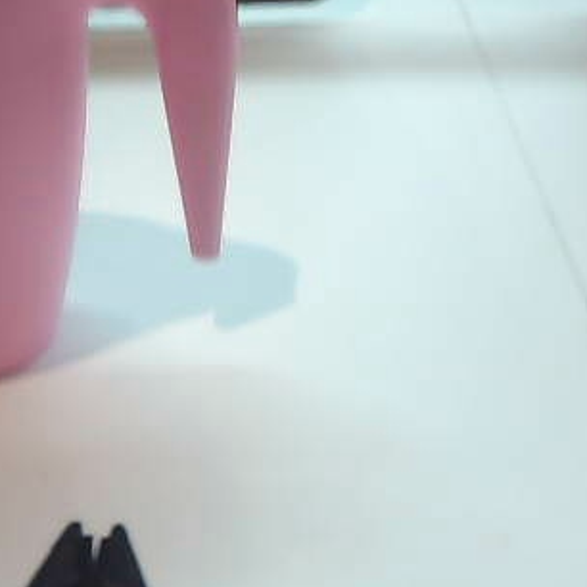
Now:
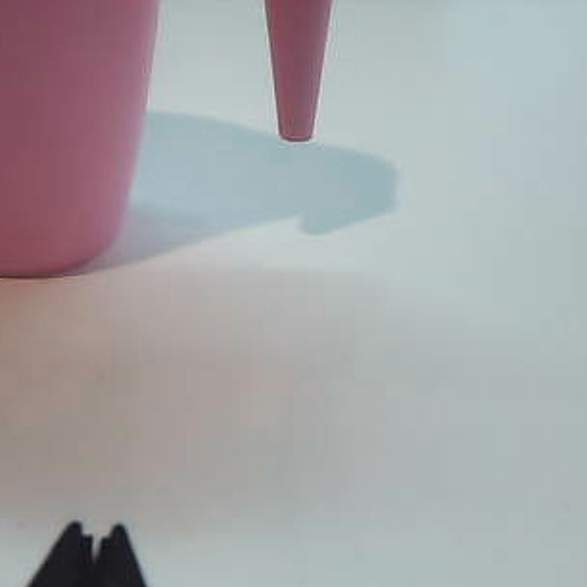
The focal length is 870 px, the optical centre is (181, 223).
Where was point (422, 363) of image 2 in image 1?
[316, 450]
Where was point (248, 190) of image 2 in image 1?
[168, 289]
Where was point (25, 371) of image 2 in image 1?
out of view
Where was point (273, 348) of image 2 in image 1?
[191, 442]
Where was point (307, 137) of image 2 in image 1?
[215, 255]
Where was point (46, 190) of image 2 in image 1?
out of view
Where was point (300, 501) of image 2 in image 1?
[215, 582]
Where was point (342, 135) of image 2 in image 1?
[249, 229]
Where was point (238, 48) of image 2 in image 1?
[158, 144]
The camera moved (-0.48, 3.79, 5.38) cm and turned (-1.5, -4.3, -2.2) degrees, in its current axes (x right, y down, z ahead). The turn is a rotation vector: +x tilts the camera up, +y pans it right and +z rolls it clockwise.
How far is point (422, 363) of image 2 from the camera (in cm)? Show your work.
In image 1: (316, 450)
Lens distortion: small
Corrected for the turn = (316, 450) rotated by (1.5, 4.3, 2.2) degrees = (374, 435)
Parallax in y = 435 - 363 = 72 px
Pixels from centre = 435 - 223 = 212 px
Depth = (focal length · move down - pixels from centre · move ahead) / parallax = (870 · 3.79 - 212 · 5.38) / 72 = (3297.3 - 1140.56) / 72 = 2156.74 / 72 = 30.0 cm
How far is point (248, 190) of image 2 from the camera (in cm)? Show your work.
In image 1: (168, 289)
Lens distortion: small
Corrected for the turn = (168, 289) rotated by (1.5, 4.3, 2.2) degrees = (231, 267)
Parallax in y = 267 - 190 = 77 px
Pixels from centre = 267 - 223 = 44 px
Depth = (focal length · move down - pixels from centre · move ahead) / parallax = (870 · 3.79 - 44 · 5.38) / 77 = (3297.3 - 236.72) / 77 = 3060.58 / 77 = 39.7 cm
